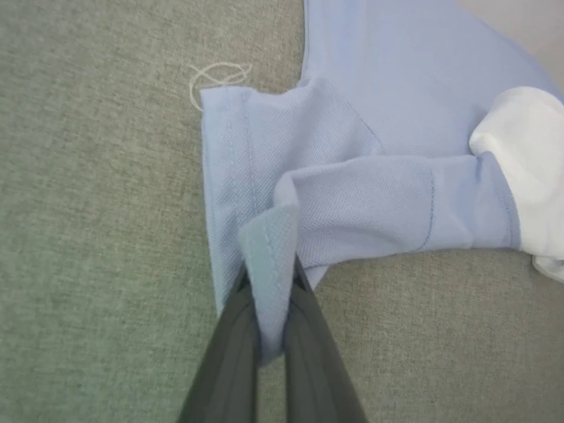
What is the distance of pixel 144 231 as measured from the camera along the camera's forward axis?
11.3 centimetres

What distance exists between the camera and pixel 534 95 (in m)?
0.171

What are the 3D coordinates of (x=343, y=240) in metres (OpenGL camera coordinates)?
(0.028, -0.013, -0.133)

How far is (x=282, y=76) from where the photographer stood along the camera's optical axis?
0.497 ft

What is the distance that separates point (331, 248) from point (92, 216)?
0.315 feet

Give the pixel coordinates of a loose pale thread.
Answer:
[218,80]

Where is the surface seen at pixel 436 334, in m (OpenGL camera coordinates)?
(0.088, -0.070, -0.165)

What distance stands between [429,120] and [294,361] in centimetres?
17.5

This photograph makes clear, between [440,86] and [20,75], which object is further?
[440,86]

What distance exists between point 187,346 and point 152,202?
5.8 cm

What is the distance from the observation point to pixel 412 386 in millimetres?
157

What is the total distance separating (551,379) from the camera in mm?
208

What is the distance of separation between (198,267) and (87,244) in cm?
4.1

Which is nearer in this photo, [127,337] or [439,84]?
[127,337]

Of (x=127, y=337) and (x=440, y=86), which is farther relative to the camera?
(x=440, y=86)

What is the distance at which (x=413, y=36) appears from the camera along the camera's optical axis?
204 mm

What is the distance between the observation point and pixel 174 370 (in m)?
0.113

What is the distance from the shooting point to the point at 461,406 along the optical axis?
0.558 ft
